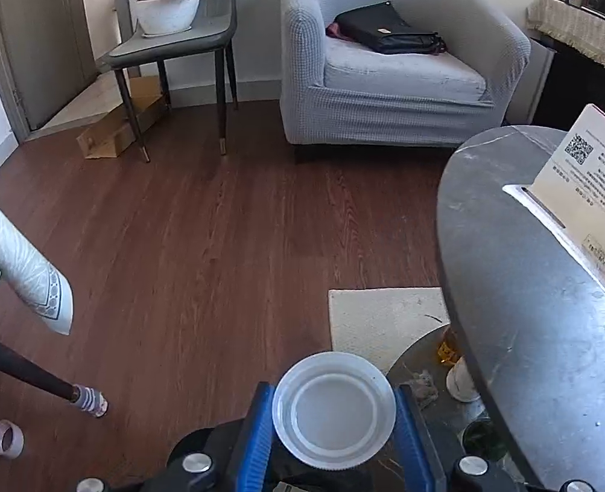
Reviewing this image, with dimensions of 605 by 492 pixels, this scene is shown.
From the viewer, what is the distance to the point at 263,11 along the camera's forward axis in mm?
1294

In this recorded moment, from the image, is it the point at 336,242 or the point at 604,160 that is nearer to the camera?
the point at 604,160

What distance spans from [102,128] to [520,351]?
1.68 meters

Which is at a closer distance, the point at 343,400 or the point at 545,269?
the point at 343,400

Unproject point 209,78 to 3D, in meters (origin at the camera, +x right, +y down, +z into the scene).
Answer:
(-0.427, -0.763, 1.522)

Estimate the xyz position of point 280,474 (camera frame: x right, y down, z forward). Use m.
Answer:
(-0.042, 0.361, 0.512)

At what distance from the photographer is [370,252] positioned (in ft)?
3.03

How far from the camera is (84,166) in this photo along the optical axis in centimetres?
130.7

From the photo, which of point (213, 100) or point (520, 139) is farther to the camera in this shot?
point (213, 100)

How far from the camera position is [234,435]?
0.286ft

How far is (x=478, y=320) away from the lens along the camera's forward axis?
170mm

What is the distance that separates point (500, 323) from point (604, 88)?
172.4 cm

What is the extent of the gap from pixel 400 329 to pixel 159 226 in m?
0.72

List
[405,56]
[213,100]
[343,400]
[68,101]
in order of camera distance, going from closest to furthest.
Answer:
1. [343,400]
2. [405,56]
3. [213,100]
4. [68,101]

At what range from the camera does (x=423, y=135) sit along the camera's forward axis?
1.06 meters

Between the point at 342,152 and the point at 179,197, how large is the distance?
565mm

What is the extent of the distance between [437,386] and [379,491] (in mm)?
194

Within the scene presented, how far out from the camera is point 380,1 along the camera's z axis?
1.18 metres

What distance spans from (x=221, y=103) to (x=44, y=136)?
48.99 inches

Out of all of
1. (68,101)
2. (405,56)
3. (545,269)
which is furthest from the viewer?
(68,101)

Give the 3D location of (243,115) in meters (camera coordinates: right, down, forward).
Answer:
(-0.254, -0.558, 1.494)

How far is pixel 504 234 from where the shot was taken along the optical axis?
8.51 inches

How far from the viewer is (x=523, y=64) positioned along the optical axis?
0.84 metres
